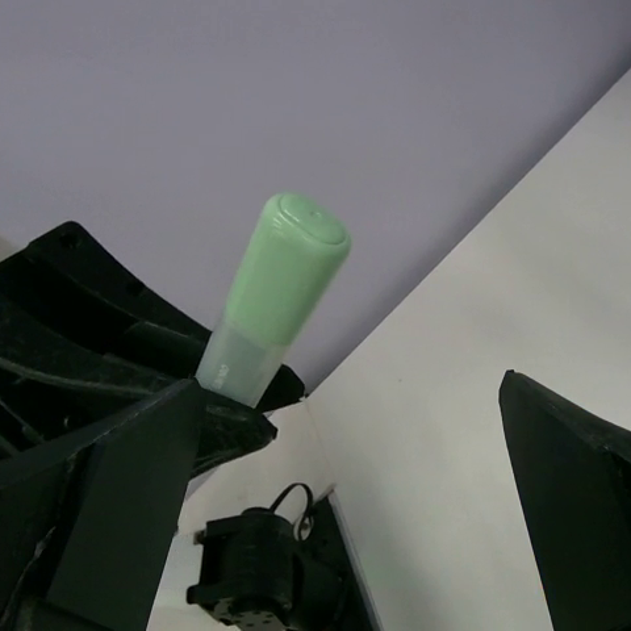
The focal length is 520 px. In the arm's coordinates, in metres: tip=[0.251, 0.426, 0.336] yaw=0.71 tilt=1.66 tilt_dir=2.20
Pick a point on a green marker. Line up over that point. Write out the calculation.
Green marker: pixel (301, 243)
Going straight down, the gripper lands: right of the image
Gap right in the image: about 0.017 m, ignoring height (the point only appears left of the landing spot because of the viewpoint)
Gap up in the image: about 0.012 m
Image right, in the arm's axes = (cos(yaw), sin(yaw)) = (cos(0.71), sin(0.71)) = (0.758, 0.652)
Image up, in the arm's axes = (-sin(yaw), cos(yaw)) = (-0.652, 0.758)
Move = gap right * image right + gap up * image up = 0.017 * (0.758, 0.652) + 0.012 * (-0.652, 0.758) = (0.005, 0.020) m
Goal = tip + move = (0.251, 0.426) + (0.005, 0.020) = (0.256, 0.446) m
Length of the move = sqrt(0.005^2 + 0.020^2) = 0.021 m
Lined up already (within 0.02 m)? 0.021 >= 0.02, so no
